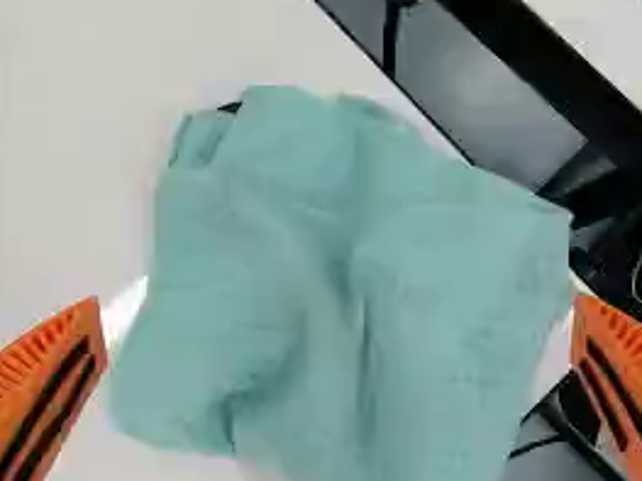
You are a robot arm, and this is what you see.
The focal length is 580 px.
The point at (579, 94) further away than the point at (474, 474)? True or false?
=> true
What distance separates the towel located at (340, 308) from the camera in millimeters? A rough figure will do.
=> 280 mm
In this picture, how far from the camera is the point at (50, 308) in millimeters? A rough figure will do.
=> 311 mm
